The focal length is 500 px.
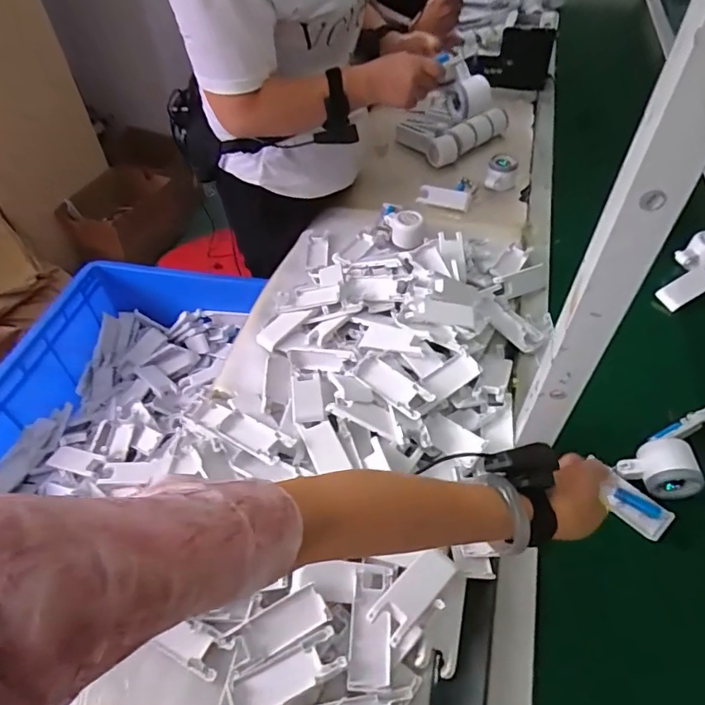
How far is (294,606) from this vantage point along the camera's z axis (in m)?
0.49

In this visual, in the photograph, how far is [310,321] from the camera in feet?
2.37

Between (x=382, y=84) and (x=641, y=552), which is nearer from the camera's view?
(x=641, y=552)

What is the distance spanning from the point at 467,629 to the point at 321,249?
24.57 inches

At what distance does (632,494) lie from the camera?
0.58 m

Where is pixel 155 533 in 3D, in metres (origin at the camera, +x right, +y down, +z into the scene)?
(-0.104, 0.095, 0.264)

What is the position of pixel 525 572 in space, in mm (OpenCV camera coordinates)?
(182, 230, 525)

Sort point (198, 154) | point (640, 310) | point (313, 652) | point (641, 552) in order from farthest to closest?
point (198, 154) → point (640, 310) → point (641, 552) → point (313, 652)

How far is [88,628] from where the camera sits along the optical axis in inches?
8.77

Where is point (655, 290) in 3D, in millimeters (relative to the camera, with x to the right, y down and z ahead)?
(485, -99, 801)

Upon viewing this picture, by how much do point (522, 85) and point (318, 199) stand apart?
712 mm

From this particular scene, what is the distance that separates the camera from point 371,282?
741 millimetres

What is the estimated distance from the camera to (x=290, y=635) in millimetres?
479

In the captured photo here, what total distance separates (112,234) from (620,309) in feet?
5.94

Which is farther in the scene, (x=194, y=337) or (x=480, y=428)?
(x=194, y=337)

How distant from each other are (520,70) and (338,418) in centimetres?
105.9

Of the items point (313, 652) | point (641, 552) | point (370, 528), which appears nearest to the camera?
point (370, 528)

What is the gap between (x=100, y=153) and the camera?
1.79 meters

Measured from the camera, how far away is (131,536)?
0.835ft

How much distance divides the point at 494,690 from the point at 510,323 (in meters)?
0.45

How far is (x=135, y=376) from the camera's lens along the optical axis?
0.92m

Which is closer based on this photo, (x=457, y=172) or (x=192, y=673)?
(x=192, y=673)

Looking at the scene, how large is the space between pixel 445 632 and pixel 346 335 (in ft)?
1.28
